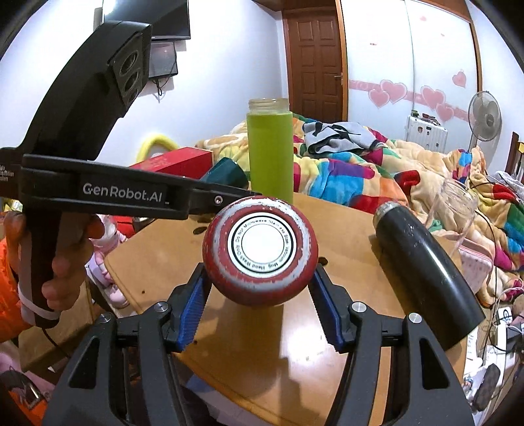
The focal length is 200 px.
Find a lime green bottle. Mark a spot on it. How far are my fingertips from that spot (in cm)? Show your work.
Where the fingertips would meet: at (258, 273), depth ~ 12.9 cm
Lime green bottle: at (270, 117), depth ~ 22.4 cm
Forward = object depth - fingertip depth = 22.4 - 12.9 = 9.5 cm
Right of the fingertips ~ 1.5 cm
Down from the fingertips ~ -15.8 cm
Total distance = sqrt(forward**2 + right**2 + down**2) = sqrt(9.5**2 + 1.5**2 + (-15.8)**2) = 18.5 cm
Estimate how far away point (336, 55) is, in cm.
186.9
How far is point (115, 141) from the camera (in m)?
1.00
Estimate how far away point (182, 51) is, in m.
1.13
